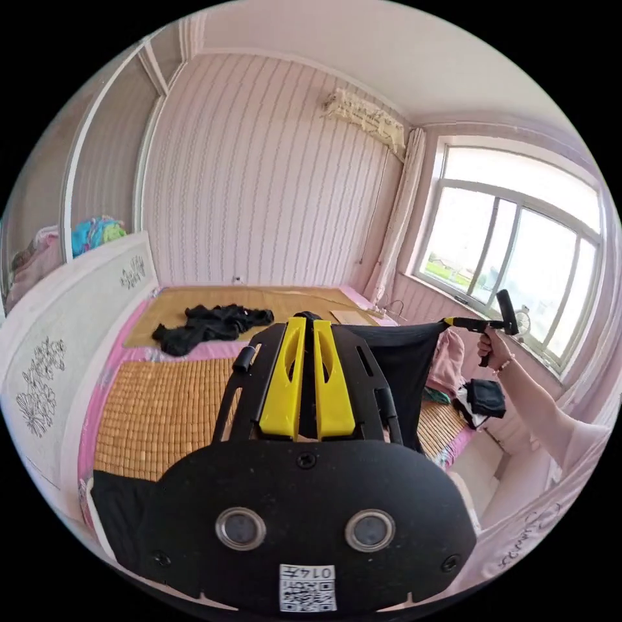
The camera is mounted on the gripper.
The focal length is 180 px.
How far off is the surface at (340, 426) from whoever took this picture (cm)? Answer: 6.2 cm
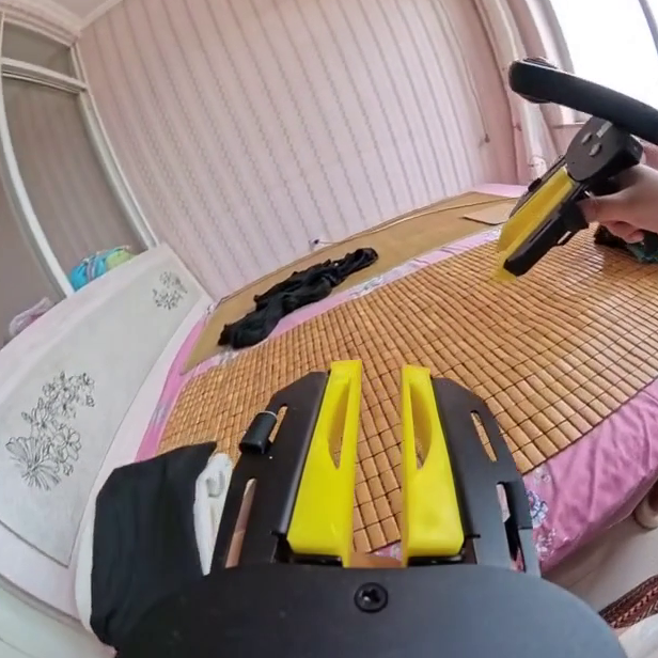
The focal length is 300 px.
How far off is the surface at (530, 293) from whoever took this picture (cm)? Answer: 79.3 cm
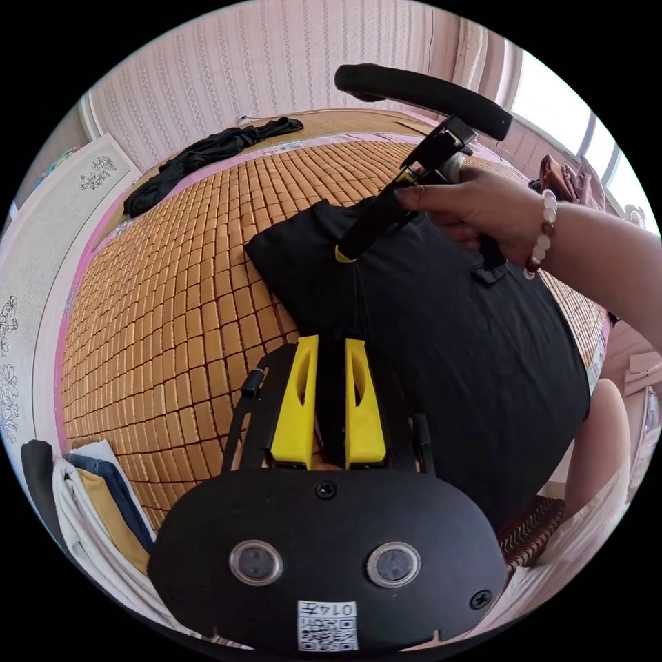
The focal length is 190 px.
How far off is the surface at (318, 289) from whoever took this picture (cm)? Answer: 24.9 cm
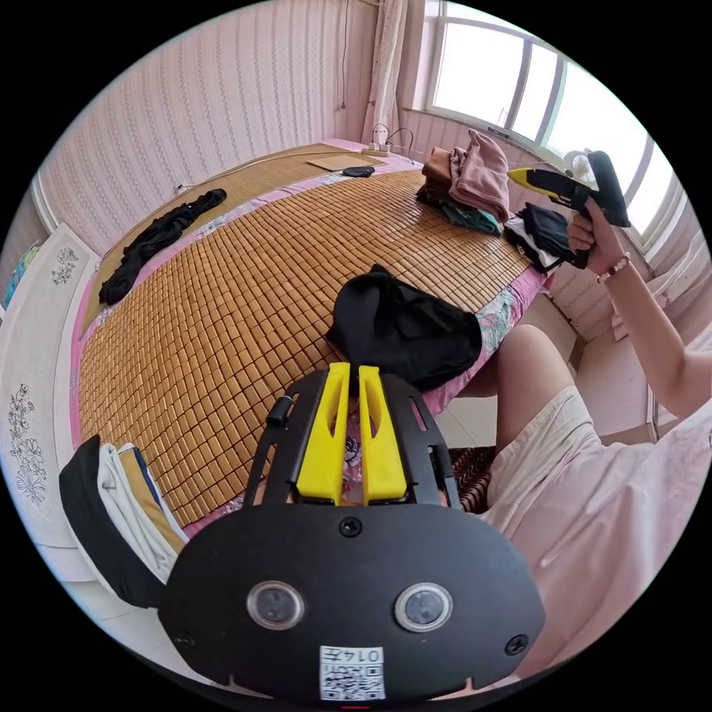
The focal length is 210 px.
How far off is the surface at (538, 416) from whoever took this picture (cm)? Answer: 34.9 cm
